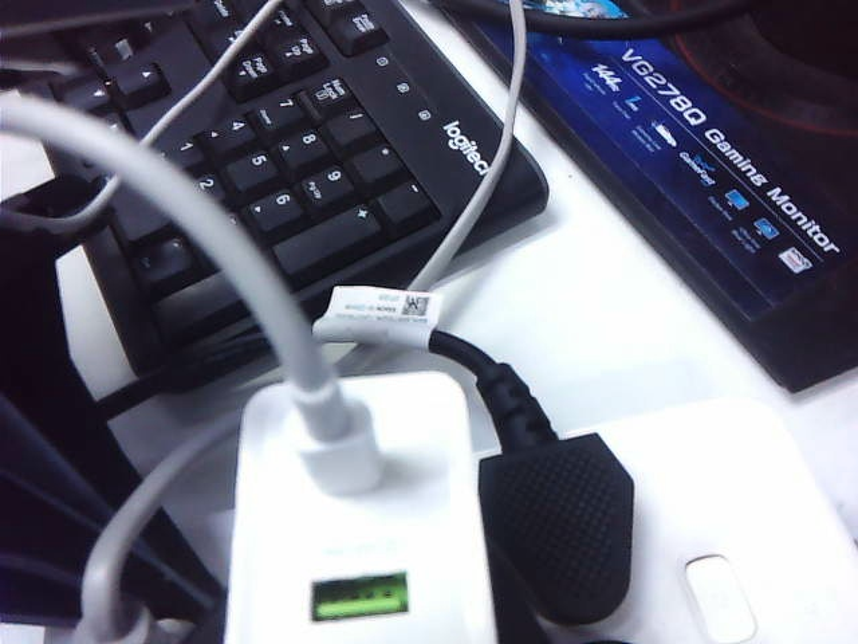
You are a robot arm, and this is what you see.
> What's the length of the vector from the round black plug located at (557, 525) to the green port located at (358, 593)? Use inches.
My estimate is 2 inches.
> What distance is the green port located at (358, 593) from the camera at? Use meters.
Its depth is about 0.08 meters.
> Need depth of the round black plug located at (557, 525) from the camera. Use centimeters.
Estimated at 13 centimeters.
